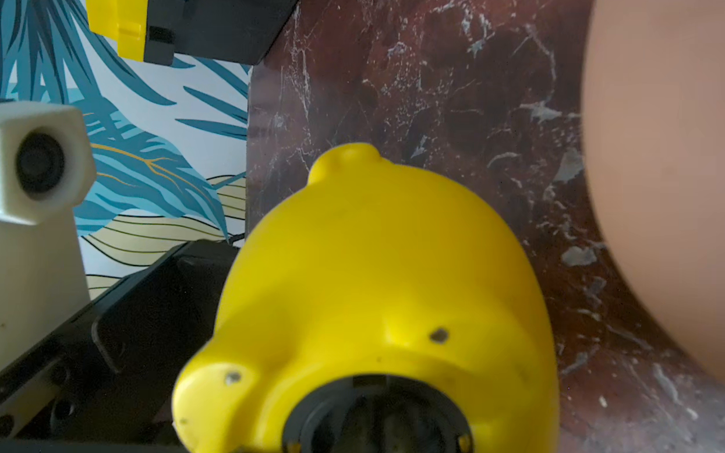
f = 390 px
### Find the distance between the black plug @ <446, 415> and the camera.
about 3.3 inches

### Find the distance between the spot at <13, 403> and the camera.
about 4.9 inches

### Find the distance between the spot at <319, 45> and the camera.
about 13.6 inches

